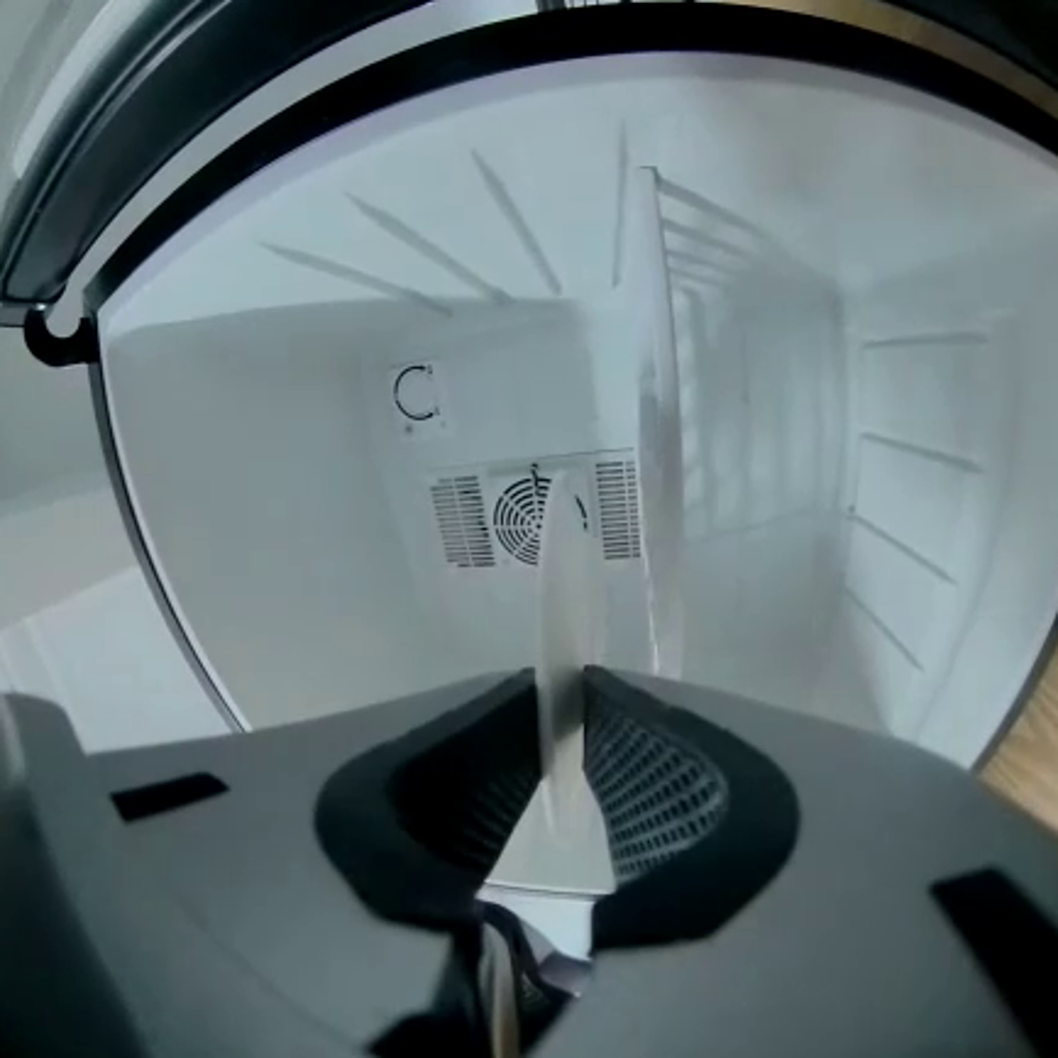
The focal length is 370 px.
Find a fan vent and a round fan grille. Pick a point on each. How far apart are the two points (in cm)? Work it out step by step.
Fan vent: pixel (455, 497), depth ≈ 31.2 cm
Round fan grille: pixel (521, 504), depth ≈ 30.5 cm
Offset across the image ≈ 5.9 cm
Depth offset = 31.2 - 30.5 = 0.7 cm
Distance = √(offset across the image² + depth offset²) = √(5.9² + 0.7²) = 5.9 cm
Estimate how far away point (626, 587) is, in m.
0.318
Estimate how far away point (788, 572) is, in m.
0.294
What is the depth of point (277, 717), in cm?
16.9
